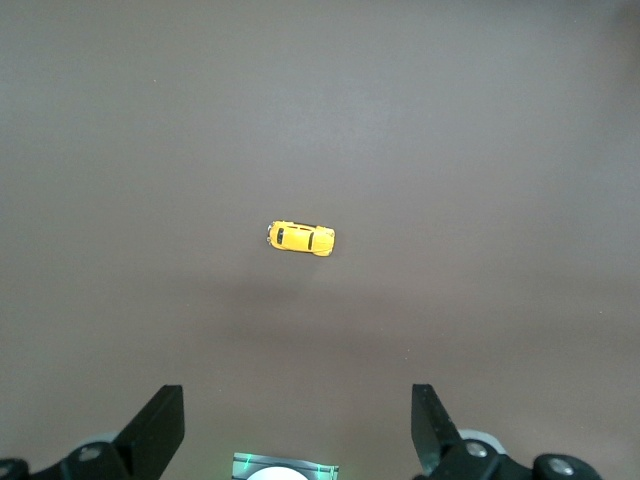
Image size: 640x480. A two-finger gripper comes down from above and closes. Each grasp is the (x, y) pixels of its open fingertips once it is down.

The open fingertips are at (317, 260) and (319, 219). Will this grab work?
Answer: Yes

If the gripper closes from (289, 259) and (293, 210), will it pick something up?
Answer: Yes

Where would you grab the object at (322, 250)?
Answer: [[298, 254], [305, 218]]

